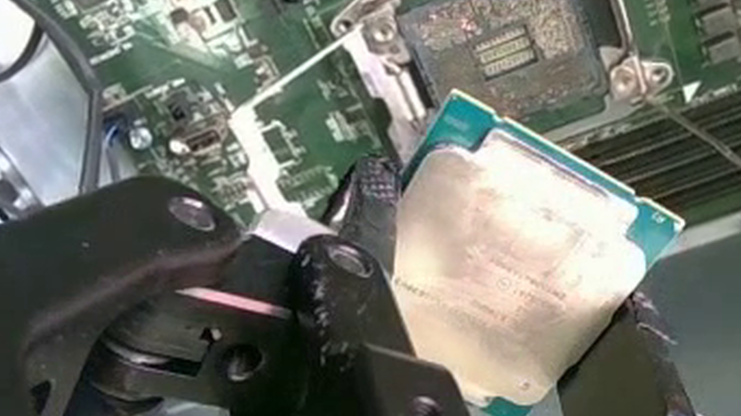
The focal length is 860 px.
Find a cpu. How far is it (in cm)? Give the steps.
Location: (514, 241)
Opposite edges: (399, 204), (604, 327)
Size in the image = sqrt((604 - 399)^2 + (327 - 204)^2) = 239 px
Real size ≈ 4.2 cm
Depth = focal length * real size / size in the image = 860 * 4.2 / 239 = 15.1 cm
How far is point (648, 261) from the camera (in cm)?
14.3
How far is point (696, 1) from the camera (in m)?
0.279
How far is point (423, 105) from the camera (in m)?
0.300
